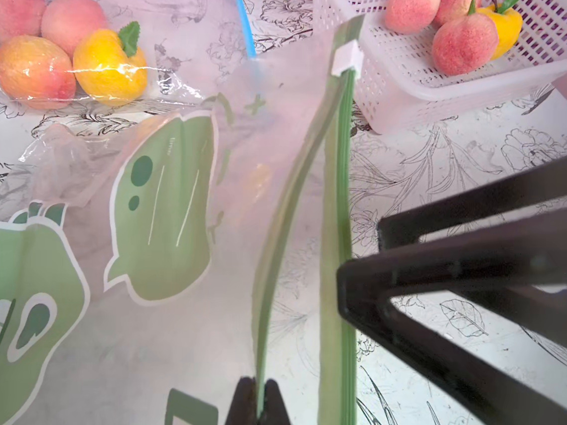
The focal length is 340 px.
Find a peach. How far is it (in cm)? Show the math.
Pixel: (31, 63)
Endpoints: (22, 102), (50, 41)
Size in pixels = √((50 − 22)² + (102 − 41)²) = 67 px
Physical size ≈ 6.2 cm
Distance = focal length × physical size / size in pixels = 340 × 6.2 / 67 = 31.5 cm
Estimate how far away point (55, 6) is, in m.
0.35
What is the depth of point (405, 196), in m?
0.40
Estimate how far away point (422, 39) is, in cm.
53.5
